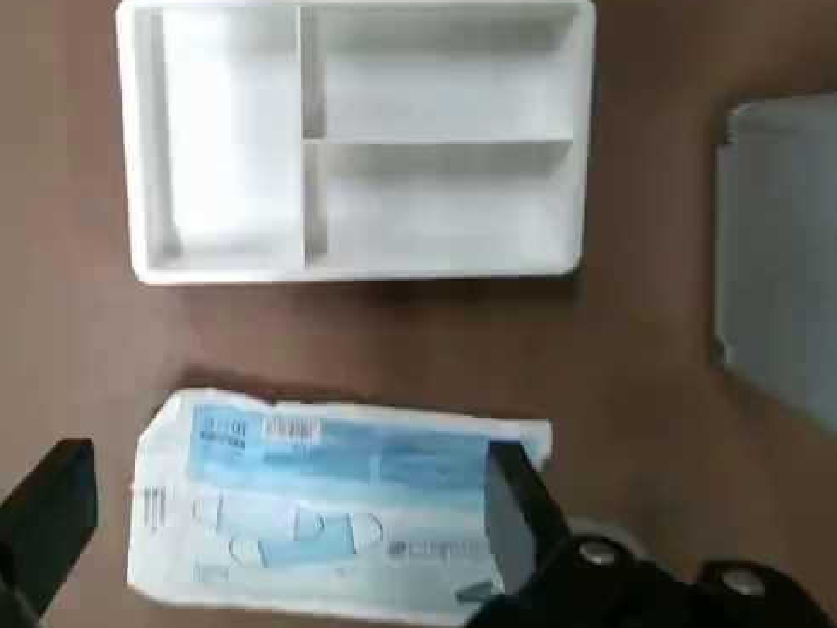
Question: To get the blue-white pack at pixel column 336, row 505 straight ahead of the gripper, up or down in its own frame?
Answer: down

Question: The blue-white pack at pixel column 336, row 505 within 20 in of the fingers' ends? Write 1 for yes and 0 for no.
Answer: 1

